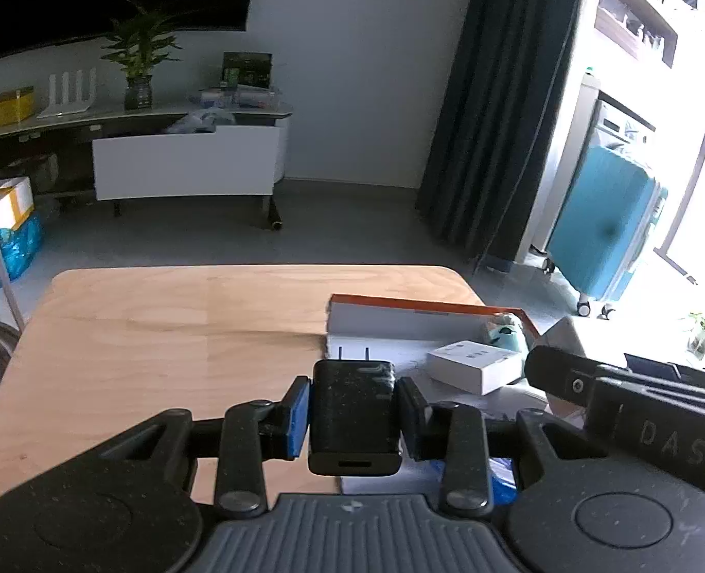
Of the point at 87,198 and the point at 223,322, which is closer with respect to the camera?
the point at 223,322

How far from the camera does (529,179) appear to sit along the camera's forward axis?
1080mm

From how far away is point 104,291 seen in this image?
355mm

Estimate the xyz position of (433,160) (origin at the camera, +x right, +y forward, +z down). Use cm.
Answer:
(30.7, 142.6, -48.8)

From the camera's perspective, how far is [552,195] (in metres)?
1.327

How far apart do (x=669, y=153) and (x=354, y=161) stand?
1.381 m

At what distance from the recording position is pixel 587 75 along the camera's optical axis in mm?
1088

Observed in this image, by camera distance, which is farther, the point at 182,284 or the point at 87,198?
the point at 87,198

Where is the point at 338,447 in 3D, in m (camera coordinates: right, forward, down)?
(-0.004, 0.116, 0.051)

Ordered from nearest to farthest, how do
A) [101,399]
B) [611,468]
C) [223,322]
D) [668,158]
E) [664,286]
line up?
[611,468] < [101,399] < [223,322] < [668,158] < [664,286]

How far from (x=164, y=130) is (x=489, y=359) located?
39.70 inches

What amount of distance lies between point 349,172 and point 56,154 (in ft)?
3.807

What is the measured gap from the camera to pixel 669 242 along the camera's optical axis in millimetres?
1752

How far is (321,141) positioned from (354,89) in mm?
235

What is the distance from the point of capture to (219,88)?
43.43 inches

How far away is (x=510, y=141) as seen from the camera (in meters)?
1.070

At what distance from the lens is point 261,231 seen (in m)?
1.231

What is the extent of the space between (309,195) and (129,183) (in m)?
0.735

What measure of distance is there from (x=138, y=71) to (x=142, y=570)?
4.173 ft

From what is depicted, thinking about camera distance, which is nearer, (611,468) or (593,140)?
(611,468)

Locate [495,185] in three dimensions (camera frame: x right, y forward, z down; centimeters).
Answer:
(44.9, 114.4, -32.3)

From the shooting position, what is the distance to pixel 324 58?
1.209 meters

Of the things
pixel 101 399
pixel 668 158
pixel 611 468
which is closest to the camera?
pixel 611 468
